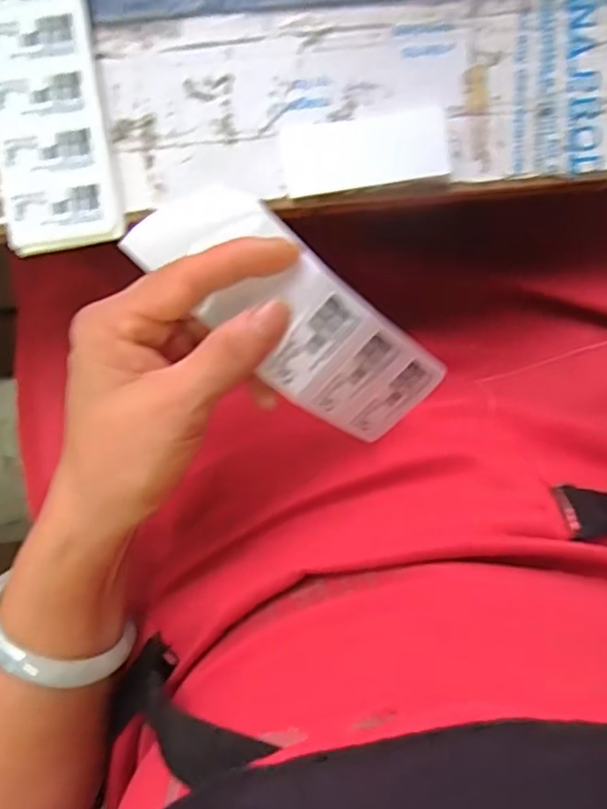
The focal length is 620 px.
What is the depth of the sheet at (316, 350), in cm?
26.3
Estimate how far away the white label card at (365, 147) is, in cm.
29.7
